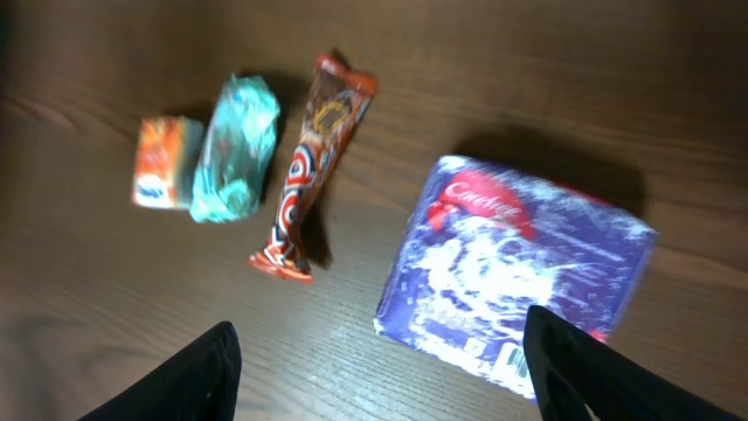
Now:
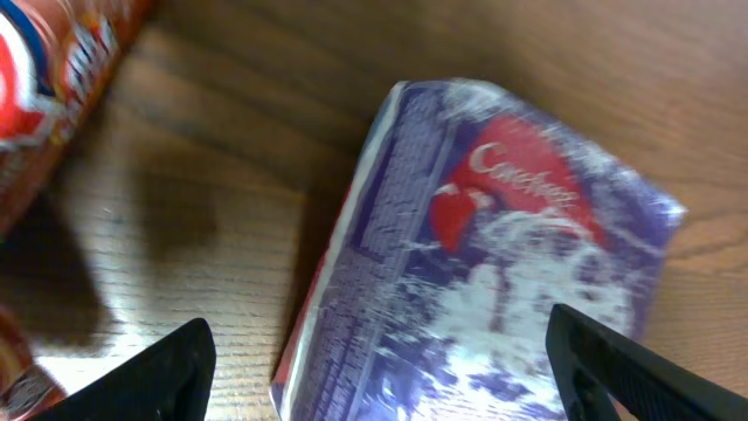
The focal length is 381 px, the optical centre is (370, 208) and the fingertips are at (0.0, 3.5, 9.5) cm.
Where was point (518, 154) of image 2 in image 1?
[477, 188]
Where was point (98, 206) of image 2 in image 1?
[331, 211]
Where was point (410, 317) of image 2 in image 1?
[413, 257]
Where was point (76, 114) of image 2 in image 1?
[323, 176]
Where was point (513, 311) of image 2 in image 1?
[464, 263]
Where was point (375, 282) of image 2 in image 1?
[406, 242]
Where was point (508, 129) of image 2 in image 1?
[471, 176]
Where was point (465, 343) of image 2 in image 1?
[436, 273]
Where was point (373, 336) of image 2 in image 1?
[401, 263]
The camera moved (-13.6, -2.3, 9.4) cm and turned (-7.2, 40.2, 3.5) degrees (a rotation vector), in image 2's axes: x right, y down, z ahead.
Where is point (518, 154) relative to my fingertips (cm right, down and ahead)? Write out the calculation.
Match in image 1: (477, 188)
Lens distortion: small
With the camera's turn undone = (477, 188) rotated by (7.2, -40.2, -3.5) degrees = (192, 137)
Parallax in x = 192 − 518 = -326 px
Pixels from centre = 192 − 370 = -178 px
Depth = (focal length × move right − pixels from centre × move ahead) / parallax = (381 × (-13.6) − (-178) × 9.4) / (-326) = (-5181.6 − (-1673.2)) / (-326) = -3508.4 / (-326) = 10.8 cm
Right of the camera = (x − centre x) × depth / focal length = (518 − 370) × 10.8 / 381 = 4.2 cm
Down from the camera = (y − centre y) × depth / focal length = (154 − 208) × 10.8 / 381 = -1.5 cm
From the fingertips = (right, down, depth) − fingertips = (4.2, -1.5, 10.8) − (0.0, 3.5, 9.5) = (4.2, -5.0, 1.3) cm
Between the fingers? no
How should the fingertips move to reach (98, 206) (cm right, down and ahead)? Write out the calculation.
Match in image 1: (331, 211)
Lens distortion: small
With the camera's turn undone = (331, 211) rotated by (7.2, -40.2, -3.5) degrees = (-29, 166)
Parallax in x = -29 − 98 = -127 px
Pixels from centre = -29 − 370 = -399 px
Depth = (focal length × move right − pixels from centre × move ahead) / parallax = (381 × (-13.6) − (-399) × 9.4) / (-127) = (-5181.6 − (-3750.6)) / (-127) = -1431 / (-127) = 11.3 cm
Right of the camera = (x − centre x) × depth / focal length = (98 − 370) × 11.3 / 381 = -8.1 cm
Down from the camera = (y − centre y) × depth / focal length = (206 − 208) × 11.3 / 381 = -0.1 cm
From the fingertips = (right, down, depth) − fingertips = (-8.1, -0.1, 11.3) − (0.0, 3.5, 9.5) = (-8.1, -3.6, 1.8) cm
Between the fingers? no
